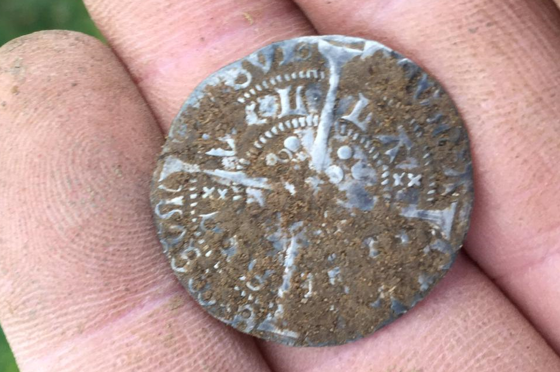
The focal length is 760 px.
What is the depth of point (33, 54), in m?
0.064
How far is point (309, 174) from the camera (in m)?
0.060
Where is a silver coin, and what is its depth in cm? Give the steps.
Position in the image: (314, 190)
Edge pixels: (174, 271), (454, 108)
Apparent span = sqrt((454 - 174)**2 + (271 - 108)**2) = 324 px
Real span ~ 2.6 cm
Distance from the camera = focal length * real span / apparent span = 760 * 2.6 / 324 = 6.1 cm
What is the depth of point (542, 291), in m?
0.063
